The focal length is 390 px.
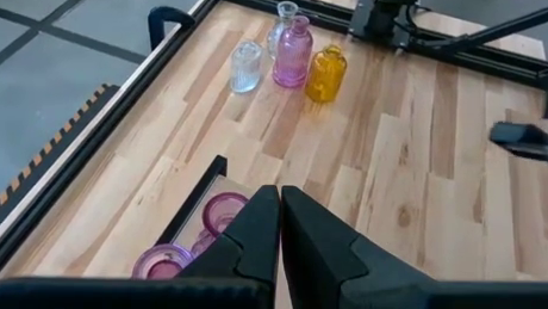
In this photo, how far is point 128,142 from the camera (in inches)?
23.82

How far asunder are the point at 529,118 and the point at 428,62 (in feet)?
0.693

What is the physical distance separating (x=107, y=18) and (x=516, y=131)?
2333mm

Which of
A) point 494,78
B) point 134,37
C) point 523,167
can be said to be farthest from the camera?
point 134,37

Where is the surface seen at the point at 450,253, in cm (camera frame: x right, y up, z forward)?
(24.5, -13.7, 56.1)

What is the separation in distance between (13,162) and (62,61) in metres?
0.658

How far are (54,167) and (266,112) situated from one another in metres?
0.350

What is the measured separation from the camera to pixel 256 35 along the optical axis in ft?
2.660

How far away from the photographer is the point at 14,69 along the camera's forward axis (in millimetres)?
1848

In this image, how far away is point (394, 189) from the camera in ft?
2.018

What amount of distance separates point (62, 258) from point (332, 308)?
0.520m

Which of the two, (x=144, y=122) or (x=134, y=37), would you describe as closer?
(x=144, y=122)

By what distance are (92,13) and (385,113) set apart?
212.7 centimetres

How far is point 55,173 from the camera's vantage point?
54.3cm

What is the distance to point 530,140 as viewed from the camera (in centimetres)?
35.9

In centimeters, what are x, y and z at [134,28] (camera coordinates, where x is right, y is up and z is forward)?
(-81.9, 73.7, 216.2)

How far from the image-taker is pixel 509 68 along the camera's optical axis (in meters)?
0.812

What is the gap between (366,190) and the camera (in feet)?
1.991

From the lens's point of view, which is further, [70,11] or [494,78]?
[70,11]

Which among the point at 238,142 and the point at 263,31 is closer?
the point at 238,142

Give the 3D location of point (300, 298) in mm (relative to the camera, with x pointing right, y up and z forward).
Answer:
(5, -31, 84)

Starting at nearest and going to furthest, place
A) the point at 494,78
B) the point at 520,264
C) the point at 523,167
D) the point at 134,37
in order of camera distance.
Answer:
the point at 520,264, the point at 523,167, the point at 494,78, the point at 134,37

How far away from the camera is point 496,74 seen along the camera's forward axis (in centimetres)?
81.1
